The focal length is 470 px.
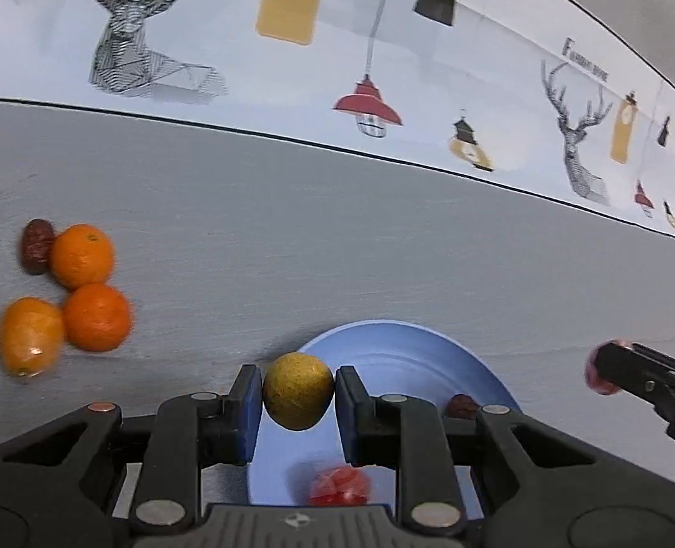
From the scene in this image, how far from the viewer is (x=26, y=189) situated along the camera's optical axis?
9.92 inches

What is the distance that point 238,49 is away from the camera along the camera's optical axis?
40.5 cm

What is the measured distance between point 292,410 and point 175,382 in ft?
0.392

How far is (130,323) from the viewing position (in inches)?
8.87

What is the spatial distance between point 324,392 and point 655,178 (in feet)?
3.113

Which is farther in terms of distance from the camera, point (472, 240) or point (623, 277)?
point (623, 277)

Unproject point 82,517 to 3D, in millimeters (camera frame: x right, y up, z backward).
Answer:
(-36, -36, -54)

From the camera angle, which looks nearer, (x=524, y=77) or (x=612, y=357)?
(x=612, y=357)

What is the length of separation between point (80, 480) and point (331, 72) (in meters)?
0.458

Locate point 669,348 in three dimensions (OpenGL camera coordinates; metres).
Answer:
(0.444, -0.101, -0.504)

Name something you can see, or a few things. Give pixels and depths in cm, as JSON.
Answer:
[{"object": "plate", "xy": [396, 346], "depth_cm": 29.5}, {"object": "grey cloth", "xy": [315, 233], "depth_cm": 34.5}, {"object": "yellow fruit", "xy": [299, 399], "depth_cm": 13.9}]

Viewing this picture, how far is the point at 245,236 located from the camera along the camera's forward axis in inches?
12.40

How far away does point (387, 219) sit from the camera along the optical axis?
1.282ft

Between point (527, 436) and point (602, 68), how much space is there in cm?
74.4

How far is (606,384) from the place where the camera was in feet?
0.677

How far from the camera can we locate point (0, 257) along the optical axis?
8.68 inches

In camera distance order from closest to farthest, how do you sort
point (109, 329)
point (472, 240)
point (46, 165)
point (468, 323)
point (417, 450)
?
point (417, 450), point (109, 329), point (46, 165), point (468, 323), point (472, 240)

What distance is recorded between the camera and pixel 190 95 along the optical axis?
37.2cm
